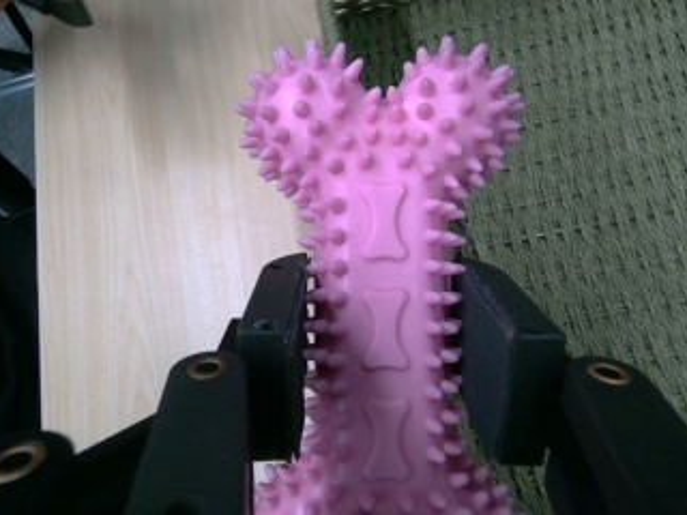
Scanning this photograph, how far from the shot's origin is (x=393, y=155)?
75 mm

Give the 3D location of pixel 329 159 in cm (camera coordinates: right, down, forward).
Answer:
(-0.2, -1.6, 7.6)

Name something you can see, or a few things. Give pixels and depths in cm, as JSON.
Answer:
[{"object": "pink bone", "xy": [383, 215], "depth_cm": 7.4}]

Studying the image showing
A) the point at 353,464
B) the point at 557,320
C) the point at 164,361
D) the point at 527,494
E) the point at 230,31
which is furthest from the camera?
the point at 230,31

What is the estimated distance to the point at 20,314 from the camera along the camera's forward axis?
394 millimetres

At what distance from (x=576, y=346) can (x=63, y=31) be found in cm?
45.8

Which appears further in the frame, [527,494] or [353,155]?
[527,494]

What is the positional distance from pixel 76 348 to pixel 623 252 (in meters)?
0.344

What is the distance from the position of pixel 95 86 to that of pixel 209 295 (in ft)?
0.674

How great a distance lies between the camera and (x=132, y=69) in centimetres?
36.5

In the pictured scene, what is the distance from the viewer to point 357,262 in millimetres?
75

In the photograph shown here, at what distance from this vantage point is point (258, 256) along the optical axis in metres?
0.304

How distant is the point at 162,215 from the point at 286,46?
0.511 feet

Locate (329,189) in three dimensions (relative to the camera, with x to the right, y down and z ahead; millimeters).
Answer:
(-2, -11, 77)

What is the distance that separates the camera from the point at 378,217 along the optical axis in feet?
0.244

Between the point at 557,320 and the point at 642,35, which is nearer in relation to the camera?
the point at 557,320

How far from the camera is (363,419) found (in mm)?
74

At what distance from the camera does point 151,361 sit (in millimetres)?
295
